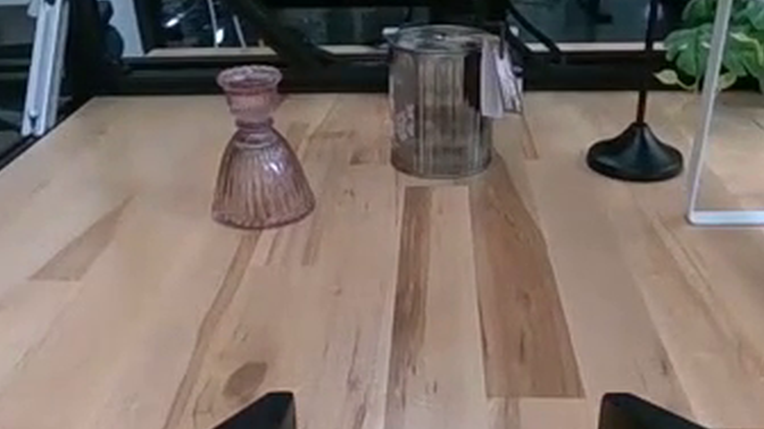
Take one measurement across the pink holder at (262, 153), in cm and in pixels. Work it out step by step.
Real span ≈ 10.0 cm
Opposite edges: (263, 66), (263, 228)
Span in the image = 228 - 66 = 162 px
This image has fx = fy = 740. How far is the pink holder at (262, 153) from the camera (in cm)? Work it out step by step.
Distance from the camera = focal length · real span / span in the image = 740 · 10.0 / 162 = 45.7 cm
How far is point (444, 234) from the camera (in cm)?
46.4
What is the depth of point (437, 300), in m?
0.40
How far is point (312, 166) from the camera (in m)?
0.56
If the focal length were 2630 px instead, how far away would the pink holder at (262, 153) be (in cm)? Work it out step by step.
Distance from the camera = focal length · real span / span in the image = 2630 · 10.0 / 162 = 162.3 cm
